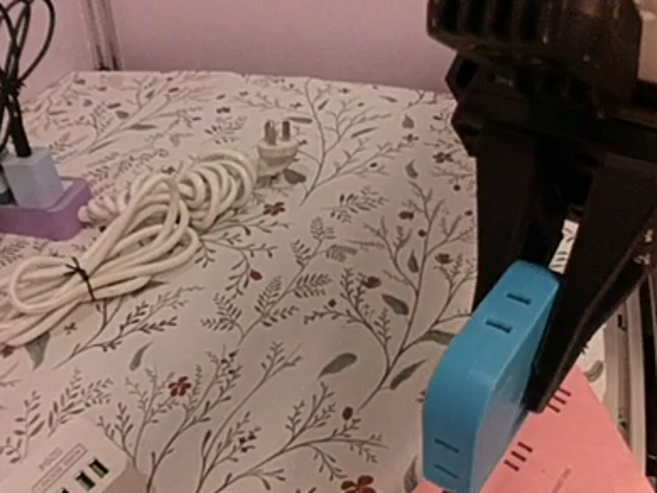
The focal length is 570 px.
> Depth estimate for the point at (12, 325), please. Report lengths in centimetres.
I'd estimate 34.8 cm.
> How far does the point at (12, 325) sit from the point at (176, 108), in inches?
Best guess: 13.7 in.
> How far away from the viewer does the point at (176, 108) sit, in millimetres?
Maybe 625 mm.
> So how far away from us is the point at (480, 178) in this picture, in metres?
Depth: 0.169 m.
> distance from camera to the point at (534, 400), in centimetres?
Somewhere near 16.0 cm.
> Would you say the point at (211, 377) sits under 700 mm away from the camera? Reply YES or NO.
YES
